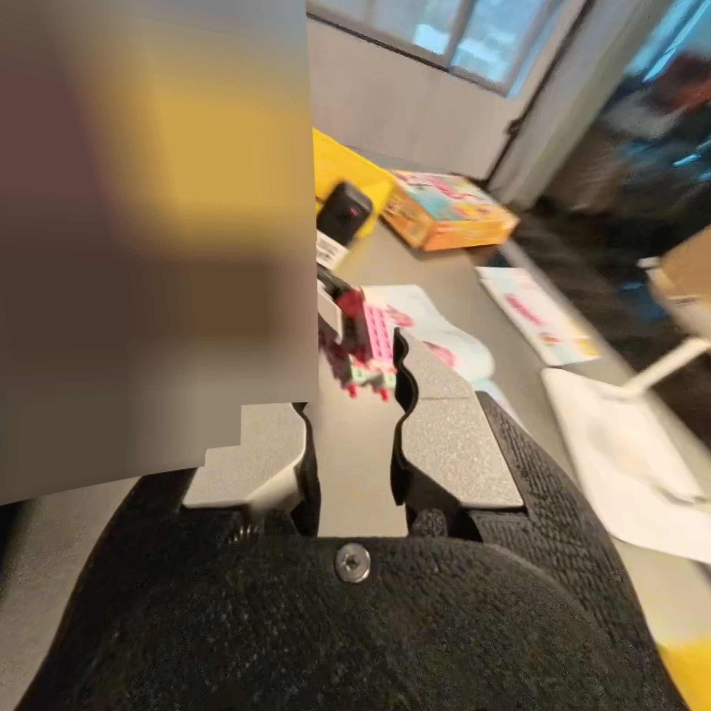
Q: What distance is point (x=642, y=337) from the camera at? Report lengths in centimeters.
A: 221.0
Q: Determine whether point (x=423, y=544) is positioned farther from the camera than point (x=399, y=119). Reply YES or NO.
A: NO
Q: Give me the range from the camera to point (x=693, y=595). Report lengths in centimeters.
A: 29.0
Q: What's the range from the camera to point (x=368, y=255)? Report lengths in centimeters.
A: 51.5
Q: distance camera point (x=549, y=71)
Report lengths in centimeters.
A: 77.0
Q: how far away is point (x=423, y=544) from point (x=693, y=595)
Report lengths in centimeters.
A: 44.3
